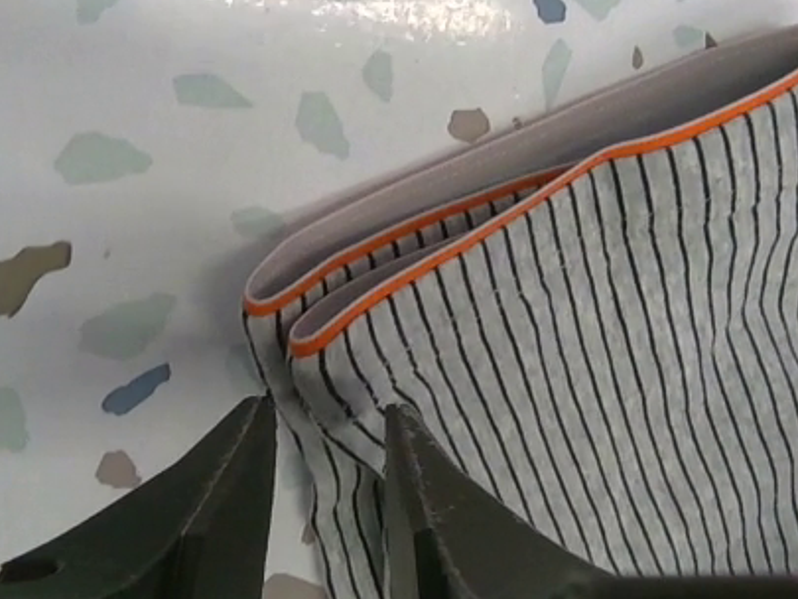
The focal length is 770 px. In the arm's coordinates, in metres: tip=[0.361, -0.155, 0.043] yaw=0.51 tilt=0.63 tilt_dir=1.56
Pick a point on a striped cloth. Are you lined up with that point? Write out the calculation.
Striped cloth: at (598, 298)
Spot straight below the gripper: (311, 391)
Error right in the image: about 0.075 m
Error up in the image: about 0.009 m
Image right, in the arm's axes = (cos(yaw), sin(yaw)) = (cos(0.51), sin(0.51)) = (0.873, 0.488)
Image up, in the arm's axes = (-sin(yaw), cos(yaw)) = (-0.488, 0.873)
Move = error right * image right + error up * image up = 0.075 * (0.873, 0.488) + 0.009 * (-0.488, 0.873) = (0.061, 0.044) m
New position = tip + move = (0.361, -0.155) + (0.061, 0.044) = (0.422, -0.111) m
Distance to move = sqrt(0.061^2 + 0.044^2) = 0.075 m
Lined up (within 0.02 m)? 0.075 >= 0.02, so no
